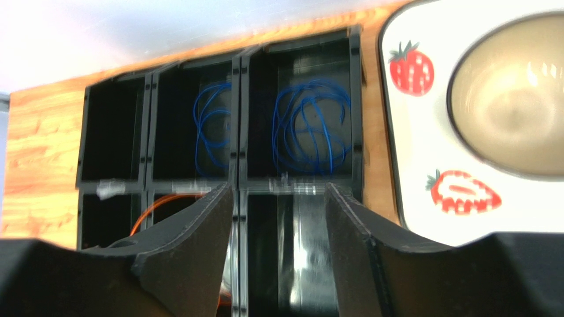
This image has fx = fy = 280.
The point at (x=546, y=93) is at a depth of twenty-five centimetres.
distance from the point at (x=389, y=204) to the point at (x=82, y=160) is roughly thirty-eight centimetres
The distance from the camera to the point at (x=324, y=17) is thirty-five centimetres.
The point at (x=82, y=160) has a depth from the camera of thirty-seven centimetres.
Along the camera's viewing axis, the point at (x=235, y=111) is twenty-nine centimetres out.
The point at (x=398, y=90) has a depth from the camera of thirty-one centimetres.
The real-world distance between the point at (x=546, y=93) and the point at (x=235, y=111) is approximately twenty-eight centimetres.
